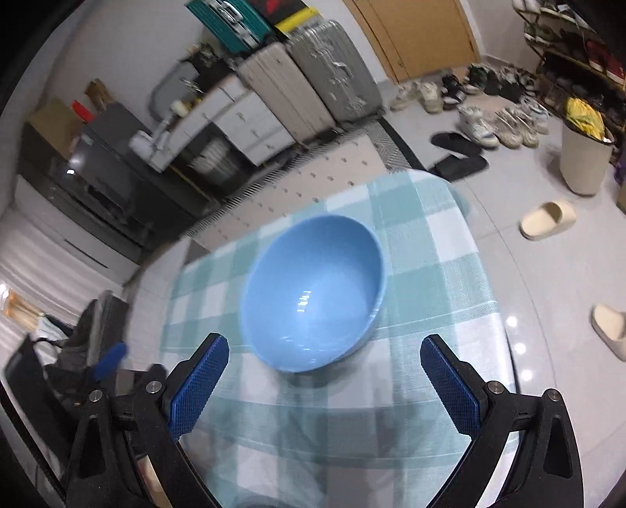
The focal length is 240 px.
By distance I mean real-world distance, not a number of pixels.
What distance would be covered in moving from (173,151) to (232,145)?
45.8 cm

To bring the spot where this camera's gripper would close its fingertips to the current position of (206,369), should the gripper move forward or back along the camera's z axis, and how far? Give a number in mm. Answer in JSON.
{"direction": "back", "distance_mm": 44}

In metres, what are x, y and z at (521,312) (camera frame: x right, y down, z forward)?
(0.563, 0.116, 0.506)

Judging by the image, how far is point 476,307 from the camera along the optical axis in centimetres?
22.2

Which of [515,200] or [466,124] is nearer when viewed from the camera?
[515,200]

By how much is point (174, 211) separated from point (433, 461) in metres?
2.22

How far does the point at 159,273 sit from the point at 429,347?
120.2 centimetres

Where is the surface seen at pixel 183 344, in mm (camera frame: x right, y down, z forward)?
(-314, 162, 456)

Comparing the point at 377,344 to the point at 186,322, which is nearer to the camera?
the point at 377,344

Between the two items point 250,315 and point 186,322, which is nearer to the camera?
point 250,315

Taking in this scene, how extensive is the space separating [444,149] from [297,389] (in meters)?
1.13

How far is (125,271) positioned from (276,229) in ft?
10.28

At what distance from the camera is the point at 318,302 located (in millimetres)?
326

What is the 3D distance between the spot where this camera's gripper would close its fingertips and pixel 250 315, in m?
0.17

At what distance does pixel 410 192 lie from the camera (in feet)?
1.12

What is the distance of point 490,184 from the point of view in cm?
72.2

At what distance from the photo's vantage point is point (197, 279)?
54.0cm

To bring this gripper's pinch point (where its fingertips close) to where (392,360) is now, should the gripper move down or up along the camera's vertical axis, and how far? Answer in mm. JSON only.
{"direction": "down", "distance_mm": 61}

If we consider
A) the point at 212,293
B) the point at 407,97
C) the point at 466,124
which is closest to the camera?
the point at 212,293

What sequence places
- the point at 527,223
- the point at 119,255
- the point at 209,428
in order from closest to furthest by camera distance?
the point at 209,428
the point at 527,223
the point at 119,255

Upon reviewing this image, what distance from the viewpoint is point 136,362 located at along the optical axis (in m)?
0.75

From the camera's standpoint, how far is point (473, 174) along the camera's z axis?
30.71 inches

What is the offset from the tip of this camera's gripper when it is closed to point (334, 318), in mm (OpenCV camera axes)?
(13, 24, 178)

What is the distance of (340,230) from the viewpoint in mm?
267

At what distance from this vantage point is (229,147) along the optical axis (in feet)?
5.01

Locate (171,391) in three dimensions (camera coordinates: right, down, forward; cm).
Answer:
(-5.3, 4.2, 6.4)

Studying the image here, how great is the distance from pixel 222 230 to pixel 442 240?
1561 mm
